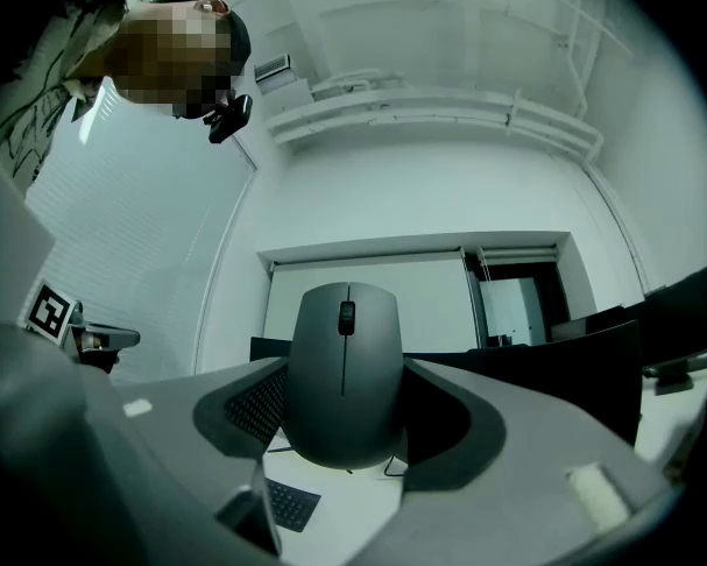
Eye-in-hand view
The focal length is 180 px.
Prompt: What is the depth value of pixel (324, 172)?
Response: ~49.6 in

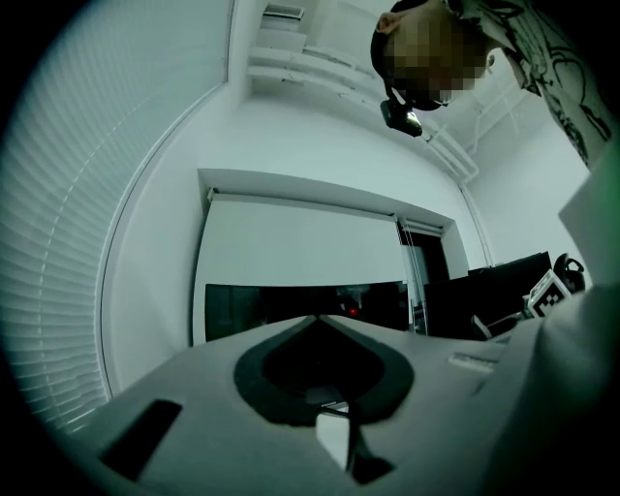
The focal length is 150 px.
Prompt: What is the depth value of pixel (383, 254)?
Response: ~35.4 in

